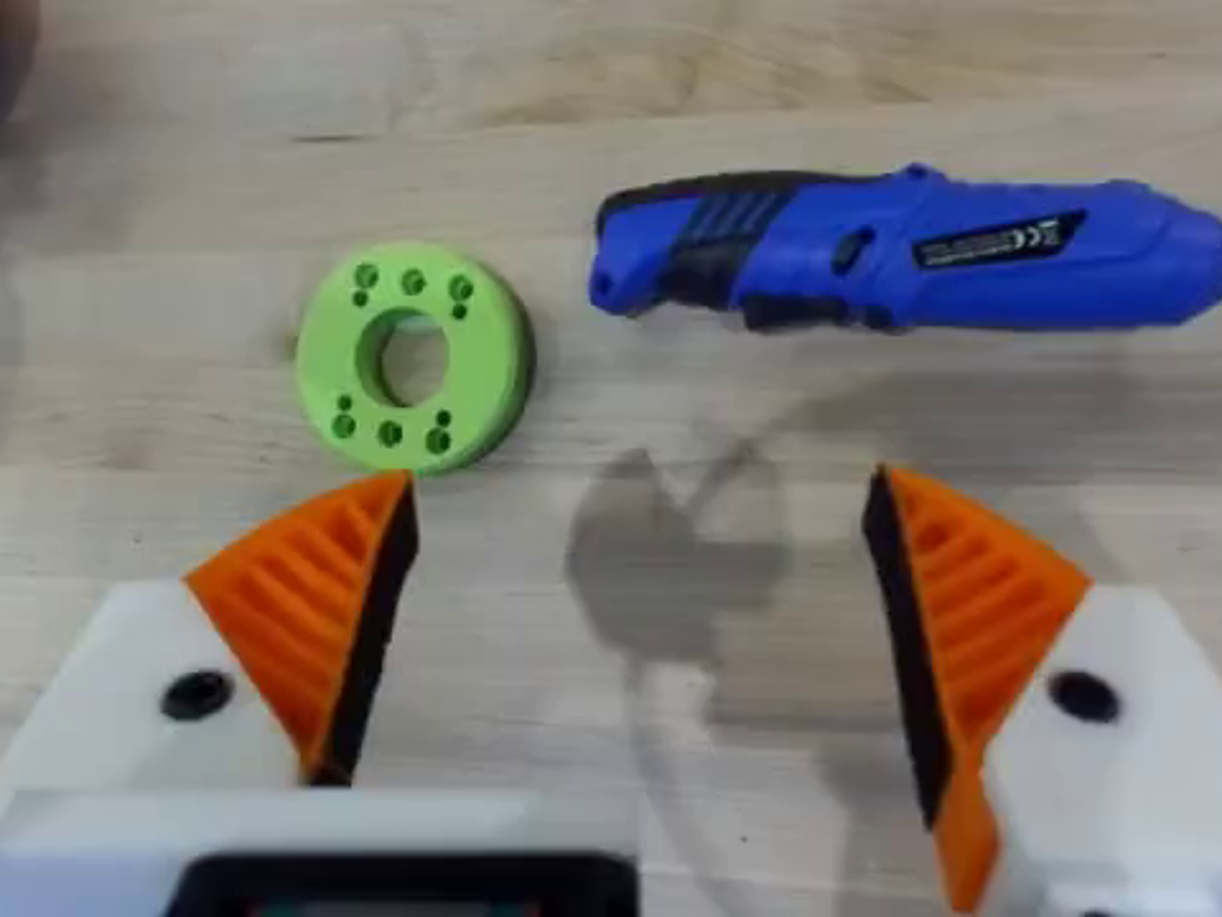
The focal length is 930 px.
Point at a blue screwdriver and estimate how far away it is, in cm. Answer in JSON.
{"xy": [910, 250], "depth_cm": 27.7}
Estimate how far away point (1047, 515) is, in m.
0.323
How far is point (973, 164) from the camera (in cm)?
33.1
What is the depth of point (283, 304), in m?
0.382
